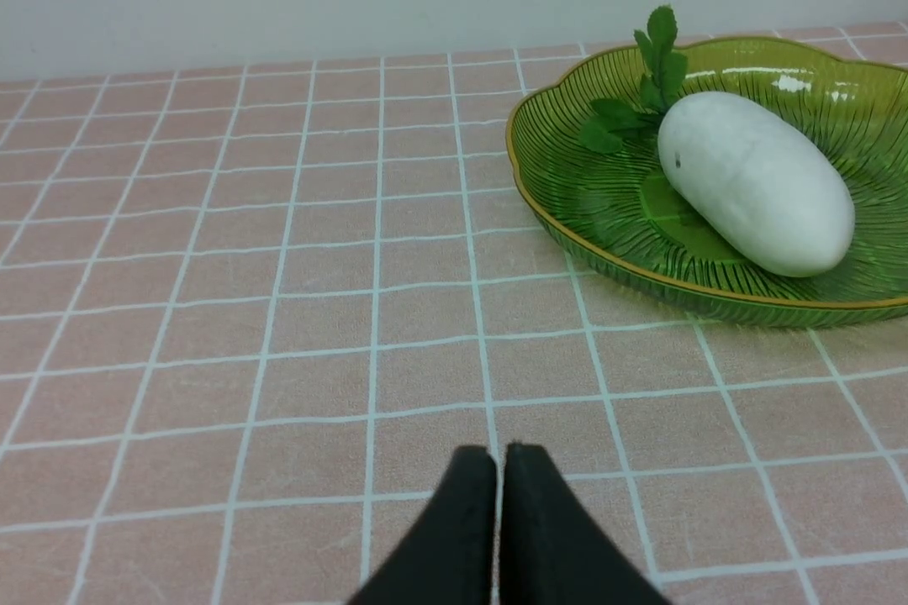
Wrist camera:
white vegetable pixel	column 752, row 181
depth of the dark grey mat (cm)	Not visible
